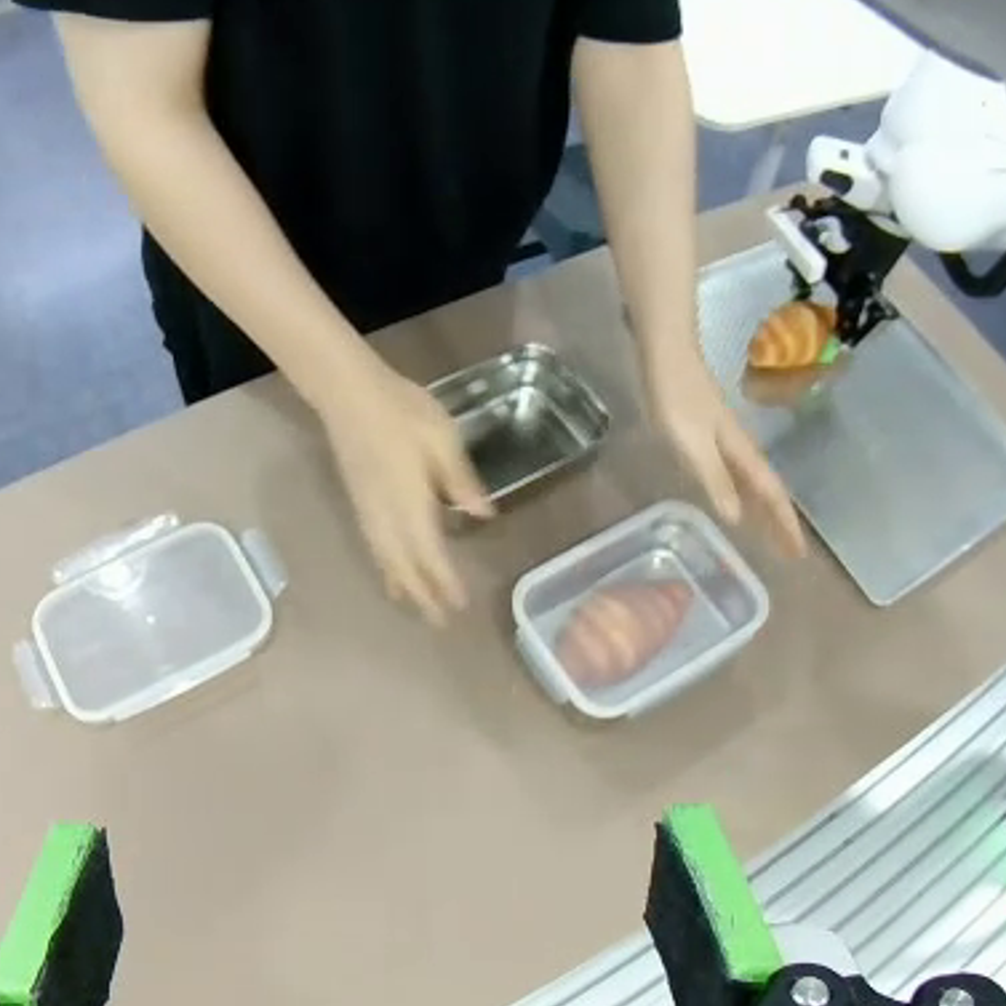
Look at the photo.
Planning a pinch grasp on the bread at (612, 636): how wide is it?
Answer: ~69 mm
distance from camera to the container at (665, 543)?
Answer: ~800 mm
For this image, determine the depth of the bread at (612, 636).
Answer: ~741 mm
